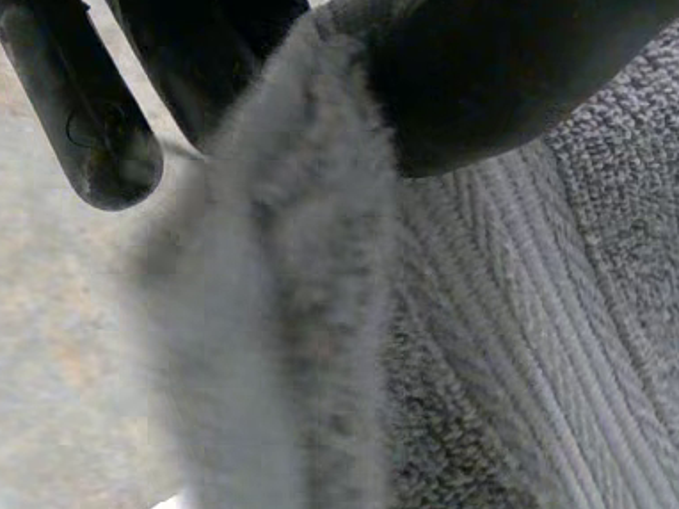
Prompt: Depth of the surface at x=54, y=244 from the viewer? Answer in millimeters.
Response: 623 mm

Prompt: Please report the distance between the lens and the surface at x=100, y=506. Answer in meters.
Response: 0.638 m

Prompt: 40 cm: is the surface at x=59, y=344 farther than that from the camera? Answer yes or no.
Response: Yes

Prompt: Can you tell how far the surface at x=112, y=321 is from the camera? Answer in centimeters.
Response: 64.4 cm

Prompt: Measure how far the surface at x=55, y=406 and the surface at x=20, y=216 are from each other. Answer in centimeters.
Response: 17.2 cm

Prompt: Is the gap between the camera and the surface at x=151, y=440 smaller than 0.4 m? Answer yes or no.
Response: No

